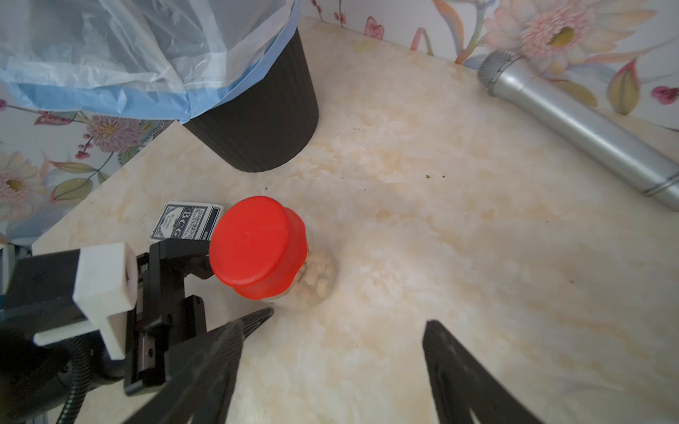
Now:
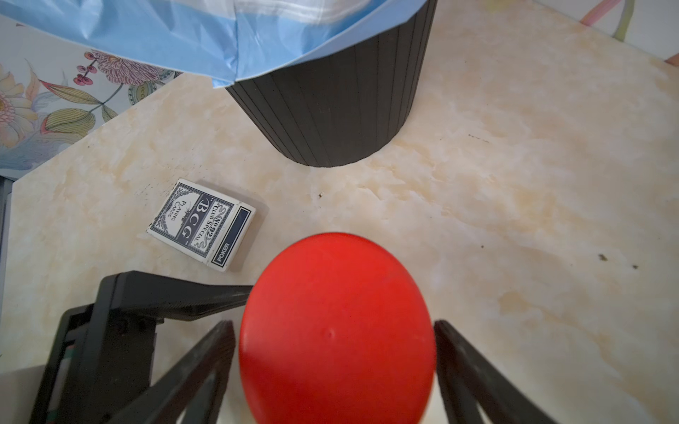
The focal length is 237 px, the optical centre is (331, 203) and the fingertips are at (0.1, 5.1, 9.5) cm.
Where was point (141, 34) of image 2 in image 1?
[144, 107]
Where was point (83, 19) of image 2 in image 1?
[118, 105]
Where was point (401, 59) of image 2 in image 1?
[285, 93]
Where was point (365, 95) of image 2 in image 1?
[271, 117]
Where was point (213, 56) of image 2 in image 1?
[178, 110]
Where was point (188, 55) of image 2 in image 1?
[166, 112]
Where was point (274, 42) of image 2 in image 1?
[206, 99]
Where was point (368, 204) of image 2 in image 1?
[297, 184]
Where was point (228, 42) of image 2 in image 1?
[184, 103]
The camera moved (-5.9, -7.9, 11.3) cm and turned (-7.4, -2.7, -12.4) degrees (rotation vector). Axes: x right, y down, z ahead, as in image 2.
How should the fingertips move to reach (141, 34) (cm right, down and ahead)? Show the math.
In image 1: (144, 107)
Lens distortion: small
Corrected for the turn = (144, 107) rotated by (7.4, 2.7, 12.4) degrees = (177, 34)
Shift in x = 177 - 141 = 36 px
Pixels from centre = 177 - 331 = -154 px
Depth = (focal length * move right - pixels from centre * move ahead) / shift = (237 * (-5.9) - (-154) * 11.3) / 36 = (-1398.3 - (-1740.2)) / 36 = 341.9 / 36 = 9.5 cm
Right of the camera ~ -7.6 cm
Down from the camera ~ -6.3 cm
From the fingertips = (right, down, depth) - fingertips = (-7.6, -6.3, 9.5) - (0.1, 5.1, 9.5) = (-7.7, -11.4, 0.0) cm
If I closed now, would that point be between the fingertips? no
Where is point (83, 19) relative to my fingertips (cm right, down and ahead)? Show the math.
In image 1: (118, 105)
Lens distortion: small
Corrected for the turn = (118, 105) rotated by (7.4, 2.7, 12.4) degrees = (152, 27)
Shift in x = 152 - 83 = 69 px
Pixels from centre = 152 - 331 = -179 px
Depth = (focal length * move right - pixels from centre * move ahead) / shift = (237 * (-5.9) - (-179) * 11.3) / 69 = (-1398.3 - (-2022.7)) / 69 = 624.4 / 69 = 9.0 cm
Right of the camera ~ -9.5 cm
Down from the camera ~ -6.5 cm
From the fingertips = (right, down, depth) - fingertips = (-9.5, -6.5, 9.0) - (0.1, 5.1, 9.5) = (-9.6, -11.6, -0.5) cm
If I closed now, would that point be between the fingertips? no
